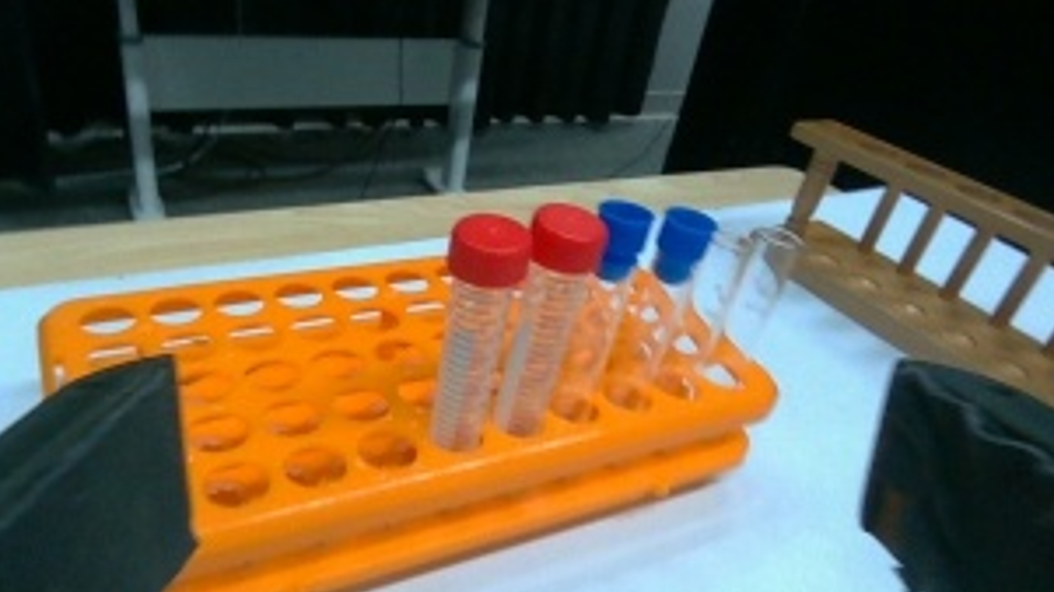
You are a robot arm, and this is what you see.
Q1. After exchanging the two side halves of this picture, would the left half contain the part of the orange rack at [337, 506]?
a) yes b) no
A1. b

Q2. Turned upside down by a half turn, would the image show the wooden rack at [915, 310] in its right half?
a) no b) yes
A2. a

